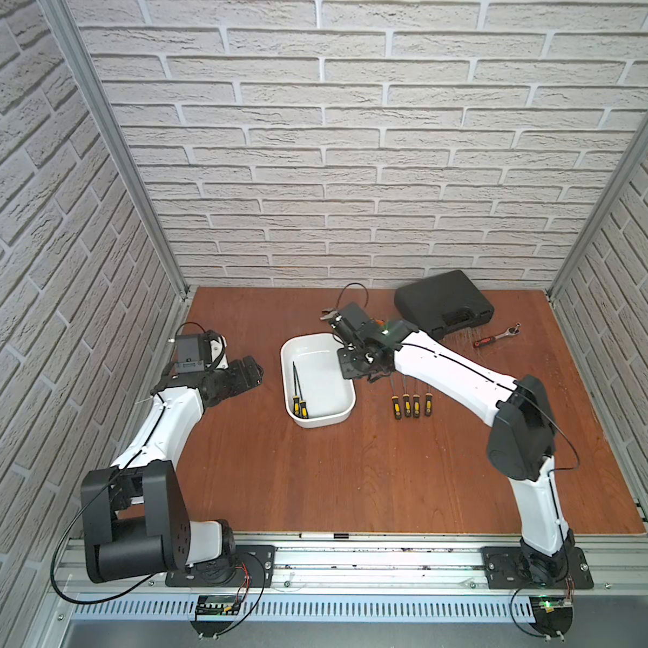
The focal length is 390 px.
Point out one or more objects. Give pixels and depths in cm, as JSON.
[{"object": "aluminium front rail frame", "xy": [382, 583], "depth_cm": 75.0}, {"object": "black plastic tool case", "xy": [456, 302], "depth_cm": 114.8}, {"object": "red handled ratchet wrench", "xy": [513, 330], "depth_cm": 111.5}]
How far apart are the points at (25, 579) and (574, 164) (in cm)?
141.3
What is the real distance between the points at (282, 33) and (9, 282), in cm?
65.3
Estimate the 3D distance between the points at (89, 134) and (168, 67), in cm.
22.0
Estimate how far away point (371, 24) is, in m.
0.73
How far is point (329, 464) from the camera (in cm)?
88.8
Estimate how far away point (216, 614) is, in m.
0.73
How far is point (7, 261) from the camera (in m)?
0.62
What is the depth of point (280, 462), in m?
0.89
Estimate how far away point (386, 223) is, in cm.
109.0
